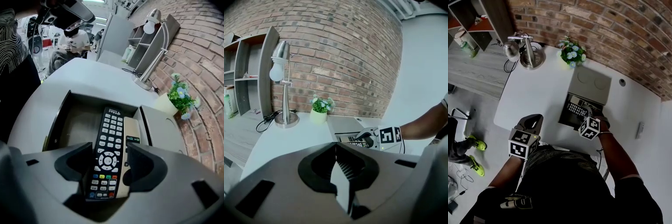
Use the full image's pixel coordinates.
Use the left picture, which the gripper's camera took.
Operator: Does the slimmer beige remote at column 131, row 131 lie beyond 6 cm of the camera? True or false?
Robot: True.
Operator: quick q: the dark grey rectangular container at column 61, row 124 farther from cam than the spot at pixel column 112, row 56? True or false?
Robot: False.
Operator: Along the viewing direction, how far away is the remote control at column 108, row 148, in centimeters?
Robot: Close to 10.6 cm.
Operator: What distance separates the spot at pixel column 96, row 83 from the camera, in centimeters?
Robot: Approximately 23.5 cm.
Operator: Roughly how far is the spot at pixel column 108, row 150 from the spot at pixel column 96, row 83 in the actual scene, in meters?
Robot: Somewhere around 0.225 m.
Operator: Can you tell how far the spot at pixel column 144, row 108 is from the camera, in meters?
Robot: Somewhere near 0.166 m.
